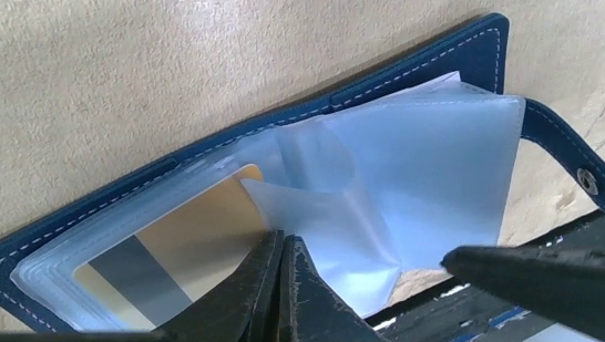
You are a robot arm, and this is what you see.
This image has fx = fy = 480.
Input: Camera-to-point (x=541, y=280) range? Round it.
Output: 12 cm
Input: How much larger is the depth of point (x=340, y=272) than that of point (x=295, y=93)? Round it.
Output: 4 cm
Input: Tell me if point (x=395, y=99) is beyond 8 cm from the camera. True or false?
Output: true
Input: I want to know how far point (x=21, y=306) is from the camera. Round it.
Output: 13 cm
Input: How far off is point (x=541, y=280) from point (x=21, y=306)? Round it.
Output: 14 cm
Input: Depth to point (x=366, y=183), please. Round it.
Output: 15 cm
